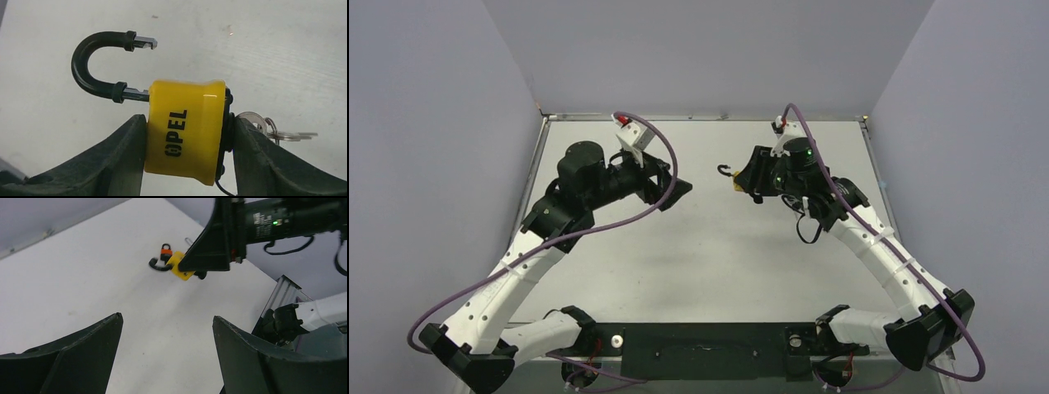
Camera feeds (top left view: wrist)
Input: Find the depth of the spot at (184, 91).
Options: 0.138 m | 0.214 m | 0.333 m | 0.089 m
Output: 0.138 m
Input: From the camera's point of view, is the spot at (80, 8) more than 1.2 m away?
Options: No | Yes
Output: No
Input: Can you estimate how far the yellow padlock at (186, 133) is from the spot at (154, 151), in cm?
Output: 1.7 cm.
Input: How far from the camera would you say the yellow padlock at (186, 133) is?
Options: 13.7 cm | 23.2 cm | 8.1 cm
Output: 13.7 cm
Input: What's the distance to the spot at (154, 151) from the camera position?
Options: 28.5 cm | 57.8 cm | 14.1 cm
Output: 14.1 cm
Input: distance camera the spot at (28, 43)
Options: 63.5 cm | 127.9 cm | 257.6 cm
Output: 63.5 cm
